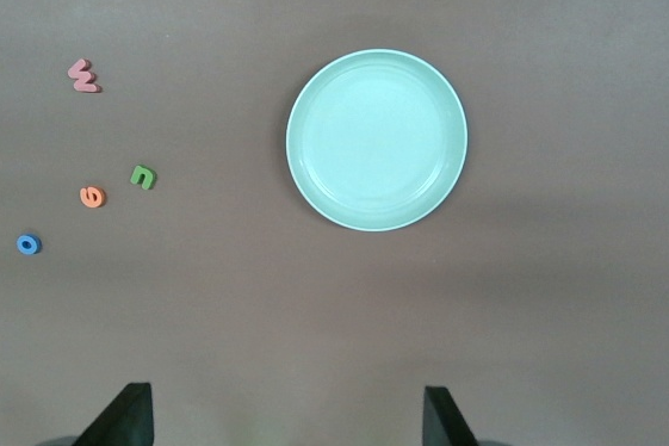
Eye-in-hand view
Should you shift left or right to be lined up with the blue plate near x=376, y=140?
Right
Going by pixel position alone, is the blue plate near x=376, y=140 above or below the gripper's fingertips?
Above
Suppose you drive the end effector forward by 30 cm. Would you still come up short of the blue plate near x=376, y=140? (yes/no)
Yes
